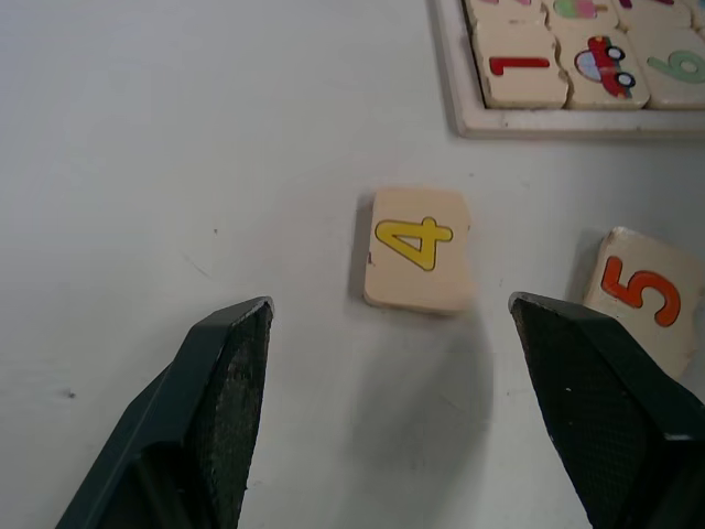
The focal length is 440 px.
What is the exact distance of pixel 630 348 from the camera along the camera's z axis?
0.232 feet

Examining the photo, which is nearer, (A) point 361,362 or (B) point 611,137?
(A) point 361,362

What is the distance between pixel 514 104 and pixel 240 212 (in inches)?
3.62

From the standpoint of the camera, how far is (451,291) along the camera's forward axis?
4.46 inches

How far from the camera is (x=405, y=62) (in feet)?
0.487

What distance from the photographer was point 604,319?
0.257 ft

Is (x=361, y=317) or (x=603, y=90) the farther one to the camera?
(x=603, y=90)

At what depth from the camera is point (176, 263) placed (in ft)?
0.378

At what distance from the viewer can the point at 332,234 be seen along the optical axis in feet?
0.395

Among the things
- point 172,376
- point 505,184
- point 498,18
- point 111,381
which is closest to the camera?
point 172,376

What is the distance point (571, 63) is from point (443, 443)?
13.0 centimetres

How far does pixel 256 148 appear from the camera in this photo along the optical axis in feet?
0.430

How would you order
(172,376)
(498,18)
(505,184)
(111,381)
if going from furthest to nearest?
(498,18) → (505,184) → (111,381) → (172,376)

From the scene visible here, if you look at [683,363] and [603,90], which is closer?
[683,363]

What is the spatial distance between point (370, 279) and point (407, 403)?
0.105 ft

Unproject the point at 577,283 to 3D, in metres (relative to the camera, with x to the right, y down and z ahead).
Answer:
(0.063, 0.006, 0.118)

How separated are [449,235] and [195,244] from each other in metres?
0.069

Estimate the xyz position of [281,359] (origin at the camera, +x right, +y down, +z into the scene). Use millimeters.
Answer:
(-16, 23, 106)

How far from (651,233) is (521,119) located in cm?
5.1

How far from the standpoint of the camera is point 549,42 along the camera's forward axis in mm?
148

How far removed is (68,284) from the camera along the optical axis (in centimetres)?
11.1

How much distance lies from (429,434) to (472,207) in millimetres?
64

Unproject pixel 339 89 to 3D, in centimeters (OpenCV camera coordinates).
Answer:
(-0.3, -5.7, 14.2)
